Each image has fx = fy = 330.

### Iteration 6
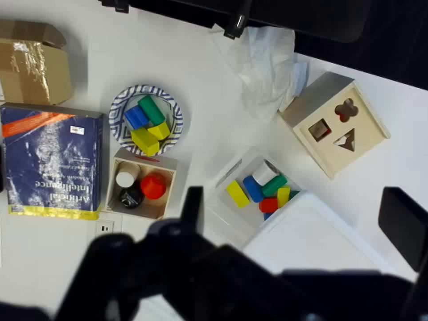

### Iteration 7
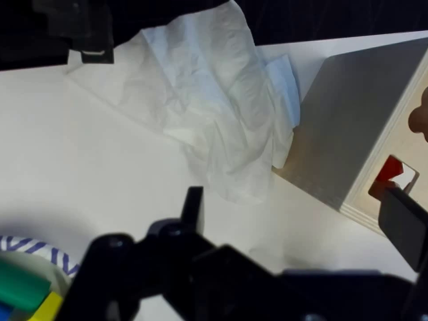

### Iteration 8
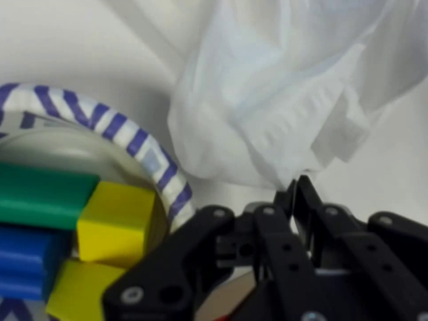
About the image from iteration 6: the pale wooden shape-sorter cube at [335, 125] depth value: 61 centimetres
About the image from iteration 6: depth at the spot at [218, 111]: 71 centimetres
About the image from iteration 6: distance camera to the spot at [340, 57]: 155 centimetres
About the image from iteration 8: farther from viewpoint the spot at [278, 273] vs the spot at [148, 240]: The spot at [148, 240]
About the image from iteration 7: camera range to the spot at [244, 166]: 35 centimetres
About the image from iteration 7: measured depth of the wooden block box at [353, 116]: 28 centimetres
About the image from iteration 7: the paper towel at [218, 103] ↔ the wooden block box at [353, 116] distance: 13 centimetres
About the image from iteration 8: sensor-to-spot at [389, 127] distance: 17 centimetres
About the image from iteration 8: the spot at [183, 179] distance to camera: 15 centimetres
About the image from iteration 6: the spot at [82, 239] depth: 81 centimetres
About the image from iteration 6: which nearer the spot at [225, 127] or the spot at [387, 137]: The spot at [387, 137]
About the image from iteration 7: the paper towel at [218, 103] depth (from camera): 32 centimetres
